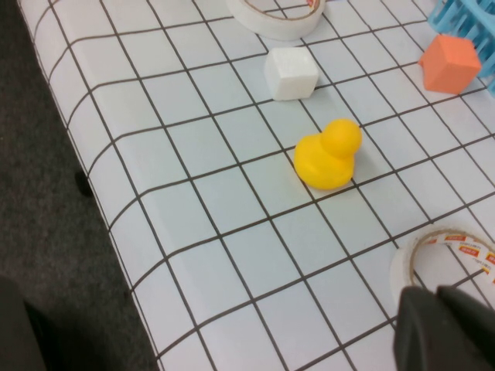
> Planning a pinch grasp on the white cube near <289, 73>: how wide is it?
4.8 cm
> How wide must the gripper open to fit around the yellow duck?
4.6 cm
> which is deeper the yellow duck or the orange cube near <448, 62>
the orange cube
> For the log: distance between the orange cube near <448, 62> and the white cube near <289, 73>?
15.8 cm
